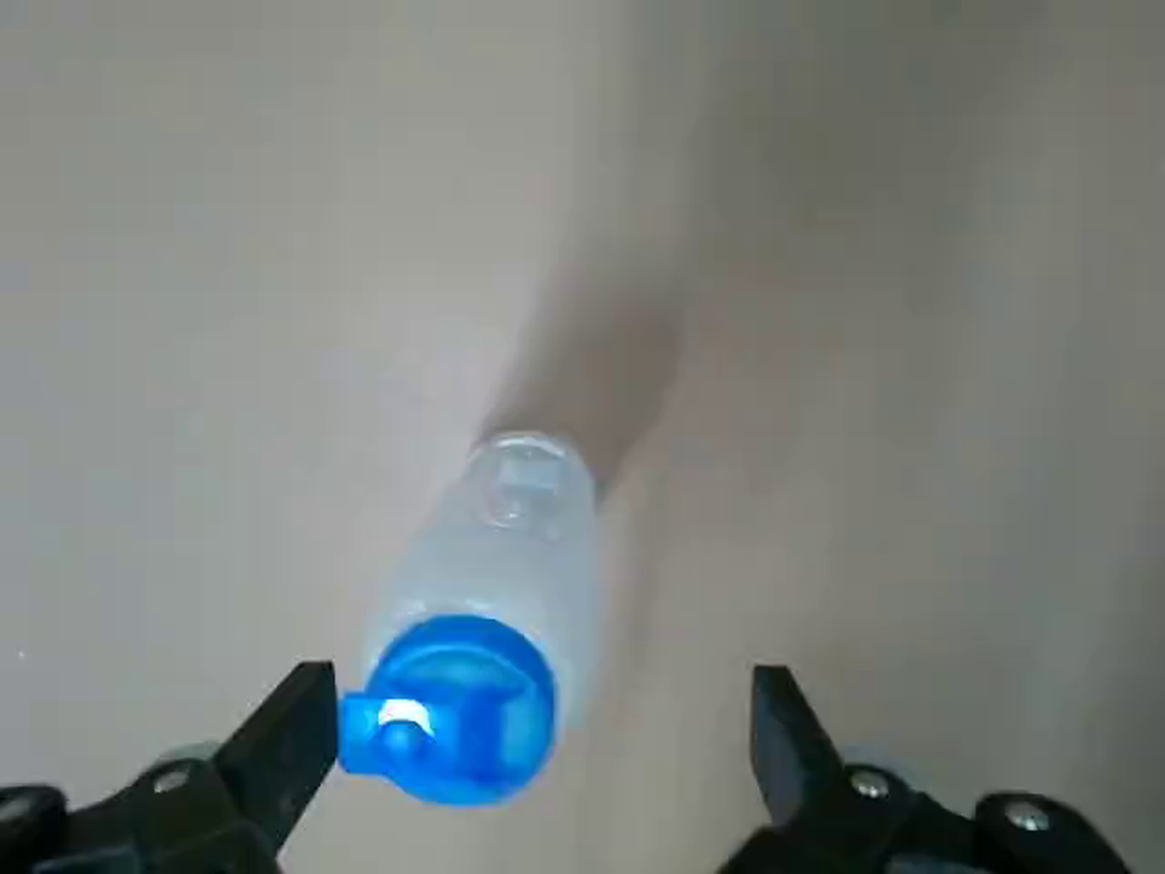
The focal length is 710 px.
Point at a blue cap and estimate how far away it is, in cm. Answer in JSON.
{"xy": [450, 720], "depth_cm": 21.4}
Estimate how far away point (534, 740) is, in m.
0.22
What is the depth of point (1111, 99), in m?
0.40
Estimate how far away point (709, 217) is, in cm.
41.7
